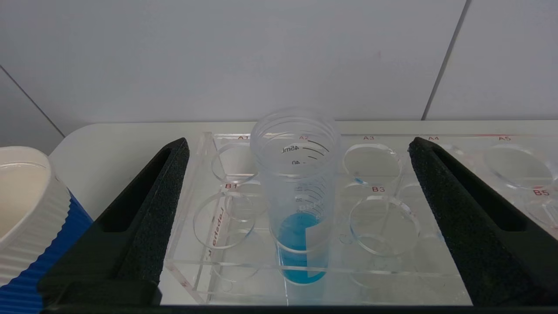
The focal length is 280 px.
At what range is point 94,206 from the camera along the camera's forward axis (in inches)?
9.44

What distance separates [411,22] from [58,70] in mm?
315

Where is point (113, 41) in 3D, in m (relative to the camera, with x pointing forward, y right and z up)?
(0.240, -0.140, 0.098)

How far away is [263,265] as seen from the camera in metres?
0.153

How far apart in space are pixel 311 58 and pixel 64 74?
238 millimetres

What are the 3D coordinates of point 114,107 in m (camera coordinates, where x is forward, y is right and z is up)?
(0.297, -0.172, 0.050)

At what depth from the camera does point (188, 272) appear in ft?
0.684

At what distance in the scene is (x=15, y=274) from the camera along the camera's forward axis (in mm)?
120

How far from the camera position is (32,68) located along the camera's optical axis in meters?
0.267

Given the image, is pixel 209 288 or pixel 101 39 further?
pixel 101 39

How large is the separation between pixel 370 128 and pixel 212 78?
159 mm

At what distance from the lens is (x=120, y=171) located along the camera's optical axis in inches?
10.36

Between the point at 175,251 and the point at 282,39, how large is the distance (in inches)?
7.48

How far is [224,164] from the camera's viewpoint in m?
0.168

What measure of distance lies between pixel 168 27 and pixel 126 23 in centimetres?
3.5

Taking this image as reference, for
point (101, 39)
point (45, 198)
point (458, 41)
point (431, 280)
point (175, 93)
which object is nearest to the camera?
point (45, 198)

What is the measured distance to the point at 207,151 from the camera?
16.8cm

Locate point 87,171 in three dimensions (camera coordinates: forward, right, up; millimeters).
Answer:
(267, -181, -16)

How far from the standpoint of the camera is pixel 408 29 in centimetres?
21.1

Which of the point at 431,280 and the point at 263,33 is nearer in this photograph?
the point at 431,280

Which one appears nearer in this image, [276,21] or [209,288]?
[209,288]

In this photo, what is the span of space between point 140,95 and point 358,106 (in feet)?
0.709

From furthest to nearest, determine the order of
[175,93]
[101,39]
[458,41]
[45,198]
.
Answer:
[175,93] > [101,39] > [458,41] > [45,198]
